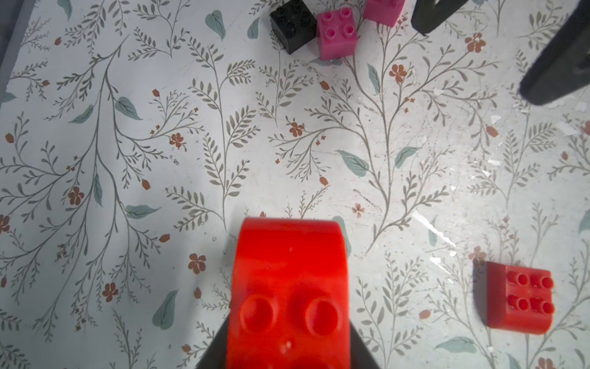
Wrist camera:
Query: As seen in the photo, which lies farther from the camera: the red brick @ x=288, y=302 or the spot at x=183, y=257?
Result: The spot at x=183, y=257
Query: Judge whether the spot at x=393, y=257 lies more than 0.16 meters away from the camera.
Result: Yes
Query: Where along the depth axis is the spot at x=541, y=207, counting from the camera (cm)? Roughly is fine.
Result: 22 centimeters
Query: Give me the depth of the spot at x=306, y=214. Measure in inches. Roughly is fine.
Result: 9 inches
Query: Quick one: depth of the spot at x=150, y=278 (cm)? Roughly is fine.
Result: 21 centimeters
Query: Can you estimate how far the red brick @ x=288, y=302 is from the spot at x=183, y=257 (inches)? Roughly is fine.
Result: 7 inches
